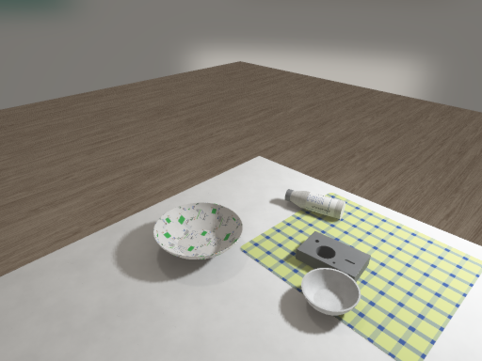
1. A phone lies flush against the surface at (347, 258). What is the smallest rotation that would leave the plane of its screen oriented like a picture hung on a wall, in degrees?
89°
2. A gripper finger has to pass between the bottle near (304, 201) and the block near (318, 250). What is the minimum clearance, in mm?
88 mm
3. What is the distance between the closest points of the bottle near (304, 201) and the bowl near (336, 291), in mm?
195 mm
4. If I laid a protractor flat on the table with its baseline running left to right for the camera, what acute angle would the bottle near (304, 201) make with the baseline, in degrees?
29°
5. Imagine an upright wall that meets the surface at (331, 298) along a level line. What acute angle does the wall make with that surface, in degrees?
90°
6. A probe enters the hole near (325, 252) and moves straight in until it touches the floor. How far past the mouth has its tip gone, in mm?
22 mm
